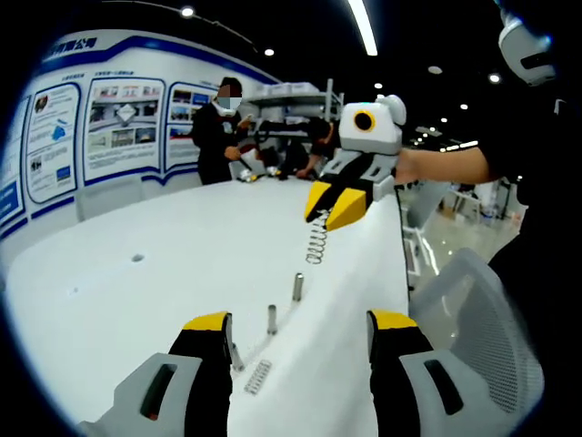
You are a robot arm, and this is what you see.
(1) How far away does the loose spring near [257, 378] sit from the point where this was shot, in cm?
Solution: 18.4 centimetres
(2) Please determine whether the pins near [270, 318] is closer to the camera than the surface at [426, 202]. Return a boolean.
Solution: true
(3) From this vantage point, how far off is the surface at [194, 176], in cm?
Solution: 223.3 centimetres
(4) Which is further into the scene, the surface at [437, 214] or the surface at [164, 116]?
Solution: the surface at [437, 214]
